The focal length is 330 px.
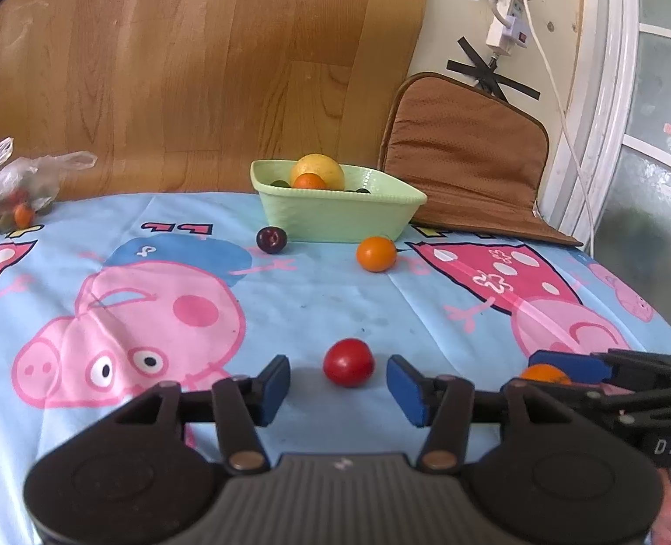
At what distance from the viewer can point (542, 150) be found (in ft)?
1.827

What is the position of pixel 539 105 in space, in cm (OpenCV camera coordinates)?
(42.0, -35.4, 51.2)

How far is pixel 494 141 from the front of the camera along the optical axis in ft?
1.681

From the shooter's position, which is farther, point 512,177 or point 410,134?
point 512,177

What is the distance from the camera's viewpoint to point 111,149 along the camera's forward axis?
1.276ft

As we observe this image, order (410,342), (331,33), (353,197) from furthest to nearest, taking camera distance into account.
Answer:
(331,33), (353,197), (410,342)

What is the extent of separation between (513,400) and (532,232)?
43.5 centimetres

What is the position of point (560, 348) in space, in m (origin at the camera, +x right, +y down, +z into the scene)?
(0.179, 0.059, 0.209)

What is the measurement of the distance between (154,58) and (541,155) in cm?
73.3

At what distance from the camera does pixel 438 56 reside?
0.434m

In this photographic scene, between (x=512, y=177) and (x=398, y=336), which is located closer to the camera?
(x=398, y=336)

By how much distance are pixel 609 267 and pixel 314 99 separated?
0.639 meters

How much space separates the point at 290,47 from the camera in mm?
373

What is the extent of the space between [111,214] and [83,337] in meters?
0.228

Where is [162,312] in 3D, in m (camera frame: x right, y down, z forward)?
(-0.112, 0.025, 0.188)

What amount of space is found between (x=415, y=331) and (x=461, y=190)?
420 mm

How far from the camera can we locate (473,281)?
28.3 cm

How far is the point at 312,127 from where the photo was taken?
462 mm

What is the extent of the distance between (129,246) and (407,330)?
0.248 metres

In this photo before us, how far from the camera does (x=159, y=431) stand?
0.204ft

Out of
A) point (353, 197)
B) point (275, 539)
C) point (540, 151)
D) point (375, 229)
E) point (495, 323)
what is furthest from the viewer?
point (540, 151)

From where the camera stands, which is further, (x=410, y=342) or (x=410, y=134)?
(x=410, y=134)

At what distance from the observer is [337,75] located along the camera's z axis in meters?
0.417
